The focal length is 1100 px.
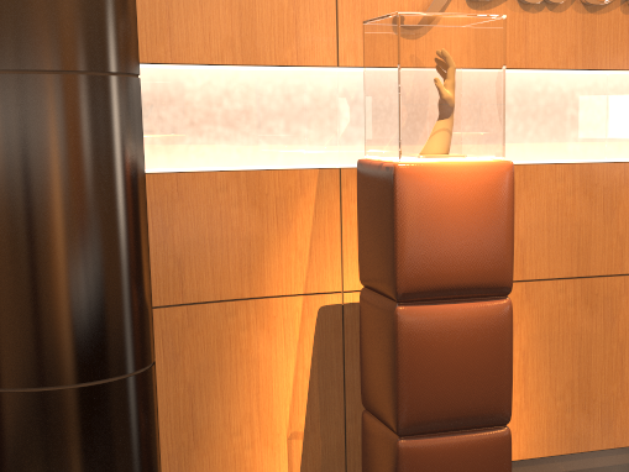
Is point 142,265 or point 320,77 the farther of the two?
point 320,77

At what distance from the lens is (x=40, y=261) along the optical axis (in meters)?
3.00

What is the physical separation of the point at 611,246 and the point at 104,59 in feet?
8.84

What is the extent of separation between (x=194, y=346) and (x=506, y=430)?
128 cm

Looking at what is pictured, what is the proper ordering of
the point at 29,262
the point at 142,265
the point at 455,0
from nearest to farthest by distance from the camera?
the point at 29,262 < the point at 142,265 < the point at 455,0

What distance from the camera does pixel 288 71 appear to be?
4.46 meters

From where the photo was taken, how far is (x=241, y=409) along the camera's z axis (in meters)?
4.51

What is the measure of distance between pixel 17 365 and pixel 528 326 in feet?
8.26

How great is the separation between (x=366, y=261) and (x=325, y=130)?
69cm

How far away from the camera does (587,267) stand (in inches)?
192

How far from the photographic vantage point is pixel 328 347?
4.60 metres

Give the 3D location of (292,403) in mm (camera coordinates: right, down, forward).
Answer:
(-94, 701, 4583)

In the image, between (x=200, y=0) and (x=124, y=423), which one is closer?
(x=124, y=423)

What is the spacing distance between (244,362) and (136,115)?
1.56m

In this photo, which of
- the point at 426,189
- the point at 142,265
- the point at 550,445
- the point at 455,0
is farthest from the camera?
the point at 550,445

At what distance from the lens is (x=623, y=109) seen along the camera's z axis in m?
4.85

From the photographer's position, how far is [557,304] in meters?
4.86

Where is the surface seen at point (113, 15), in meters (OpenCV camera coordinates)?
(-0.54, -0.59, 3.09)

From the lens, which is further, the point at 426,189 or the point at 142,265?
the point at 426,189

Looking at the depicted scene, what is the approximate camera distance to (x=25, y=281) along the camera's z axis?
300cm

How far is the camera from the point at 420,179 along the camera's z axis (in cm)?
378

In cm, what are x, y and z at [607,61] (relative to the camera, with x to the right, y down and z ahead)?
(129, -77, 481)

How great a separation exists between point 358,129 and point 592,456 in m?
1.93
